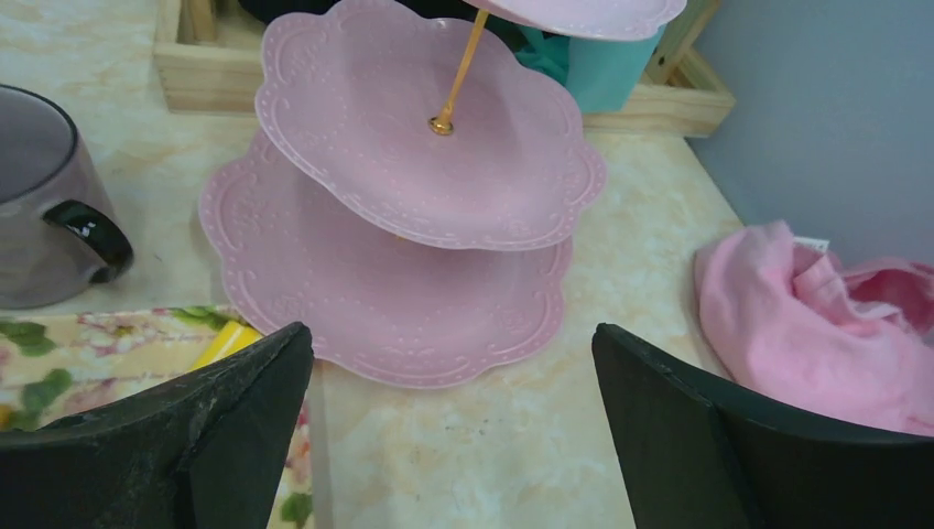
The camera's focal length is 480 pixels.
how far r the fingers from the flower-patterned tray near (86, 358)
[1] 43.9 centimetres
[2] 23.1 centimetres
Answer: 2
